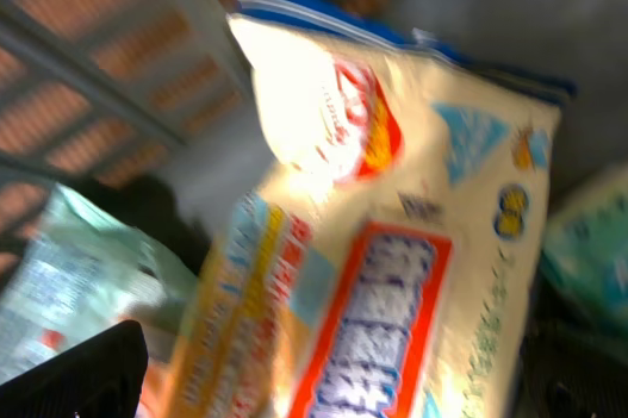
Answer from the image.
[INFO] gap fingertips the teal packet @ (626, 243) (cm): 12.5
